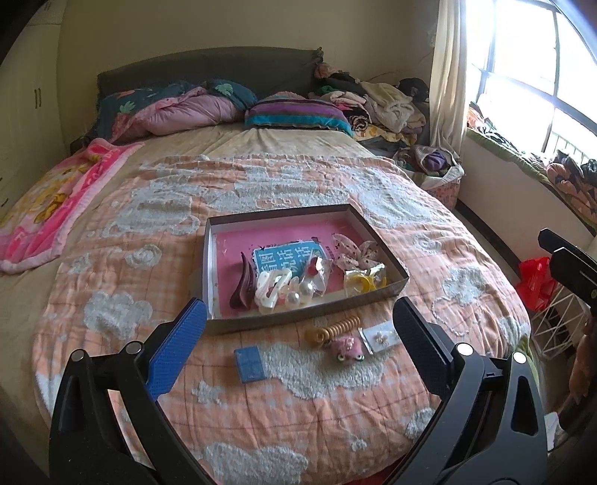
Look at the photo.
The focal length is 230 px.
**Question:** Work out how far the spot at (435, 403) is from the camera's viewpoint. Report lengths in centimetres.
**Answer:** 21.3cm

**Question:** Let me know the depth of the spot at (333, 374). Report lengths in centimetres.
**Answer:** 25.1cm

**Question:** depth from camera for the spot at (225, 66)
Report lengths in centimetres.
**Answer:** 150.6cm

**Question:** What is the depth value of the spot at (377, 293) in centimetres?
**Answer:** 31.7cm

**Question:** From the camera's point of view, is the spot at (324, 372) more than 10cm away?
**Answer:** Yes

